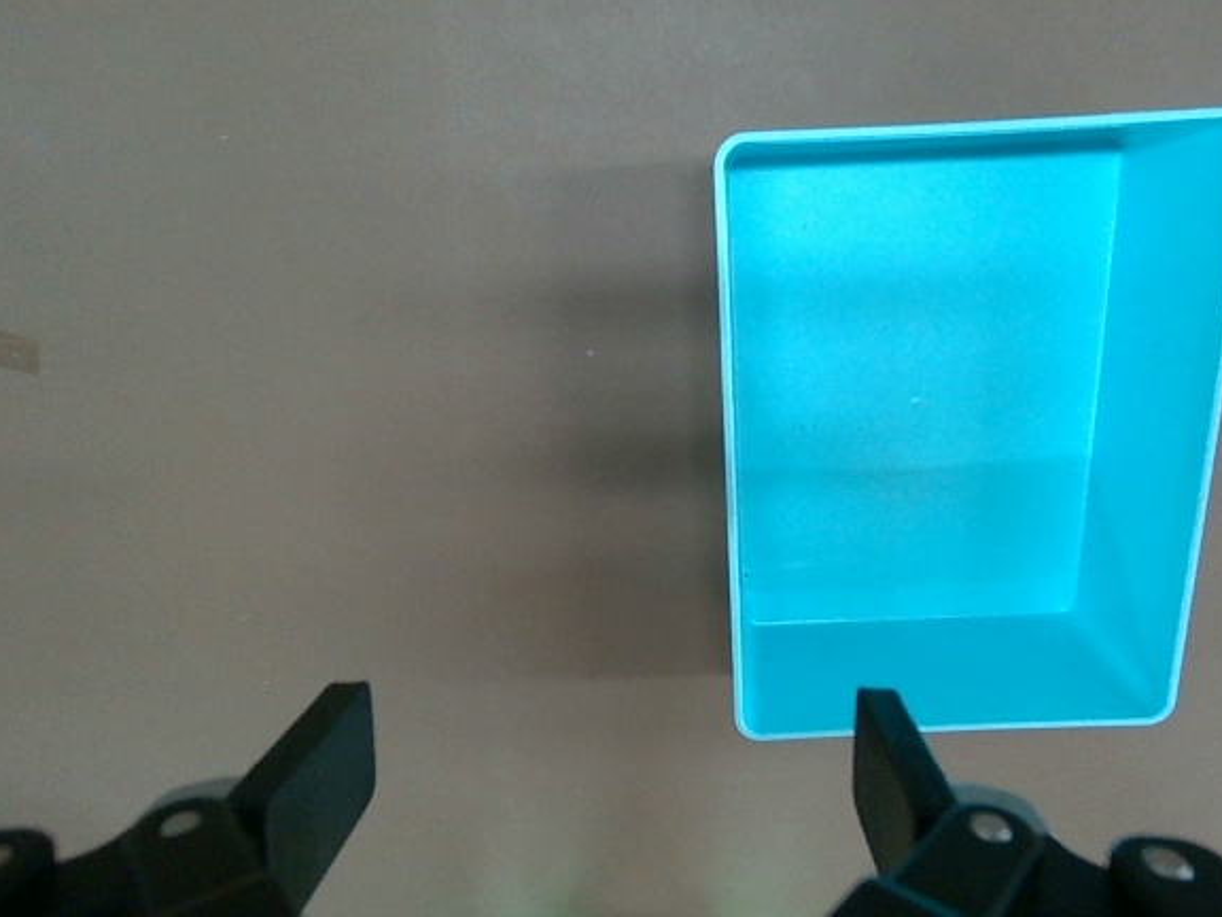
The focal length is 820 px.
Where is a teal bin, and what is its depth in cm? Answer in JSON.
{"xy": [979, 317], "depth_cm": 48.1}
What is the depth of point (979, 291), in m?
0.48
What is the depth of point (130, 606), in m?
0.55
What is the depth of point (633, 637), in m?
0.55
